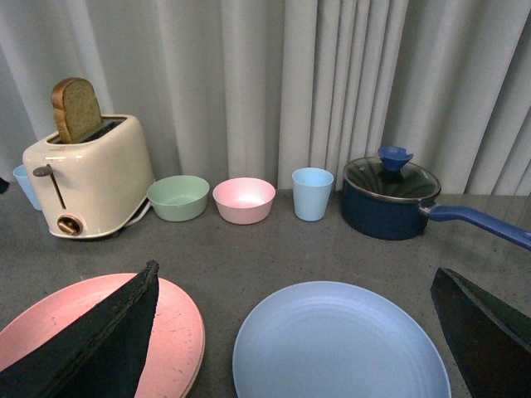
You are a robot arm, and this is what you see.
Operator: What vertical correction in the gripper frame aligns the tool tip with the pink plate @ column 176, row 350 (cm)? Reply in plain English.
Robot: The TCP, moving up or down in gripper coordinates to center on the pink plate @ column 176, row 350, needs to go 26.3 cm down.
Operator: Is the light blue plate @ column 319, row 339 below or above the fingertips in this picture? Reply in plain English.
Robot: The light blue plate @ column 319, row 339 appears below the fingertips in the picture.
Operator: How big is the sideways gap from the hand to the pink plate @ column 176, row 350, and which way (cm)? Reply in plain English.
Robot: For the fingers to line up with the pink plate @ column 176, row 350, the hand should shift 11.0 cm to the left.
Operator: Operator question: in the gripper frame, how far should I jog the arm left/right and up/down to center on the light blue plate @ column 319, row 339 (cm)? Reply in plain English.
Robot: Aligning the claw with the light blue plate @ column 319, row 339 in the gripper's frame takes 5.6 cm to the right and 27.0 cm down.
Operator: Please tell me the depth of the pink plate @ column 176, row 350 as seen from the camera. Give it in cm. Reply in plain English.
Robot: The photo places the pink plate @ column 176, row 350 at a depth of 37.4 cm.
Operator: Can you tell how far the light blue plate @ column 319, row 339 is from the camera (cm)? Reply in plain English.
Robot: From where the picture was taken, the light blue plate @ column 319, row 339 is about 39.5 cm away.
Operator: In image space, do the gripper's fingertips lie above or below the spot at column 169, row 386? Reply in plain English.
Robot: The gripper's fingertips appear above the spot at column 169, row 386 in the picture.
